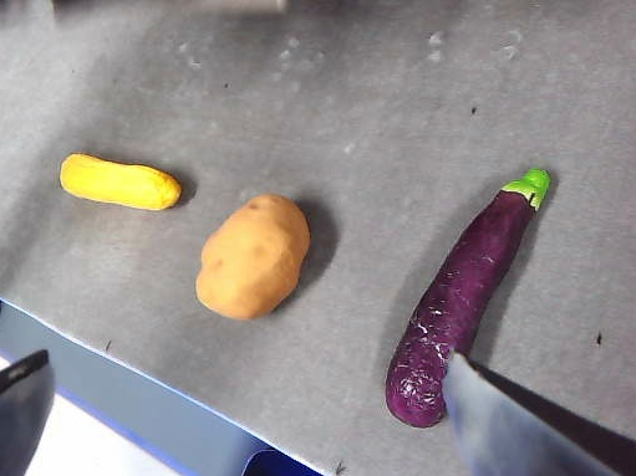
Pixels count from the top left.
the potato at (254, 255) physical width:
6.6 centimetres.
